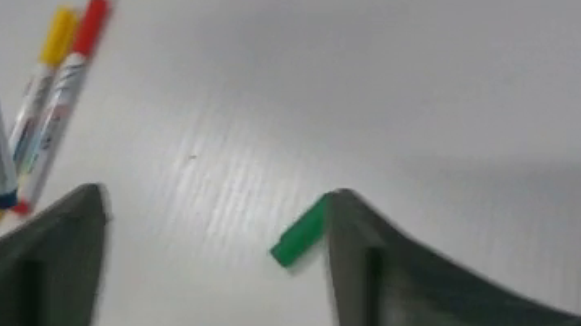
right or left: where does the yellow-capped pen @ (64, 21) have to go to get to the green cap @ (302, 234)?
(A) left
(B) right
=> B
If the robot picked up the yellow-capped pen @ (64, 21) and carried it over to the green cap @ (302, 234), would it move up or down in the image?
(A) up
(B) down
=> B
